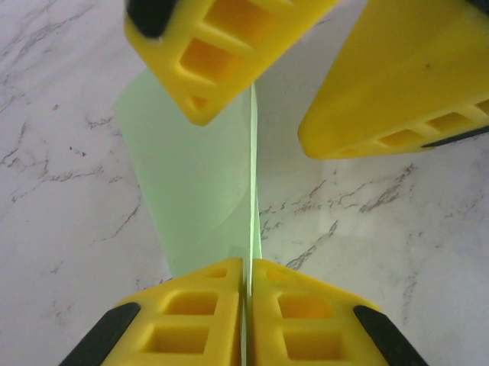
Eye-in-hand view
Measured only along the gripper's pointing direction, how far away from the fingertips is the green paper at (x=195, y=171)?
2.2 in in the pointing direction.
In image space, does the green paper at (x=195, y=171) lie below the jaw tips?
No.
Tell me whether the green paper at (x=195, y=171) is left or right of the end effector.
Left, judging by the image.
